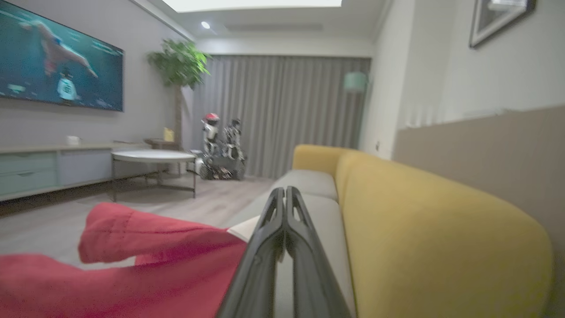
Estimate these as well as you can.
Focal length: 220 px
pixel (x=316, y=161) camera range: 286 cm
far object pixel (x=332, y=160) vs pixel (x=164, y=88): pixel (x=164, y=88)
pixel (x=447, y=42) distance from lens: 146 cm
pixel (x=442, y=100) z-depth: 151 cm
